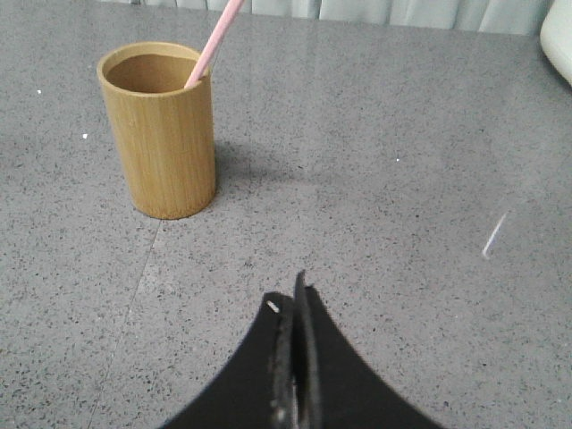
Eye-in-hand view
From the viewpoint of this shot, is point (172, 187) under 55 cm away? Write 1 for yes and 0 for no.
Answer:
1
